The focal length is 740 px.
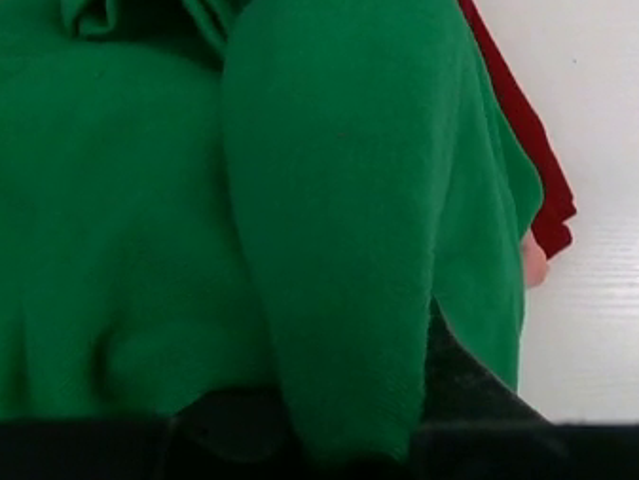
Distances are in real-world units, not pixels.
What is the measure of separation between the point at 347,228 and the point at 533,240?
0.242 metres

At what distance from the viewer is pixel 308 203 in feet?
0.340

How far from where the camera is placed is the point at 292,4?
123 millimetres

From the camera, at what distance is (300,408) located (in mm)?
83

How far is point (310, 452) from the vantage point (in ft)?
0.238

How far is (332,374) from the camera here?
9.1cm

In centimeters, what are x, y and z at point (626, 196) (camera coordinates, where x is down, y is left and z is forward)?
(-2.2, -15.6, 36.1)

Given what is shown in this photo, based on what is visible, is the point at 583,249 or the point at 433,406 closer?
the point at 433,406

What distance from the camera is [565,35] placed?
14.42 inches

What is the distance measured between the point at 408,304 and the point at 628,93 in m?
0.315

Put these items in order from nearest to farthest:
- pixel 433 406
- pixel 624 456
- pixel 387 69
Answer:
pixel 624 456 → pixel 433 406 → pixel 387 69

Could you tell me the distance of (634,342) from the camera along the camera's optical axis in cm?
35.8

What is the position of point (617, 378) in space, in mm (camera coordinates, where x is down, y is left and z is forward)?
(70, -149, 358)

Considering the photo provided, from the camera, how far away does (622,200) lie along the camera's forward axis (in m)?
0.361

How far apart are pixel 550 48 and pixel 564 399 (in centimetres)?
17.8

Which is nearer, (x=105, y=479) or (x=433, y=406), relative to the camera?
(x=105, y=479)

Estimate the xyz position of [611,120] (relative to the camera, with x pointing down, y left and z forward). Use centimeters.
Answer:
(-6.1, -15.0, 36.3)

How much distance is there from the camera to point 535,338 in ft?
1.187

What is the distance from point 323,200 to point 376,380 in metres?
0.026

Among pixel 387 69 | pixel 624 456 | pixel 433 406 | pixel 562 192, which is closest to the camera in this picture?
pixel 624 456

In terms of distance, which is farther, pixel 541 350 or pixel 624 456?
pixel 541 350
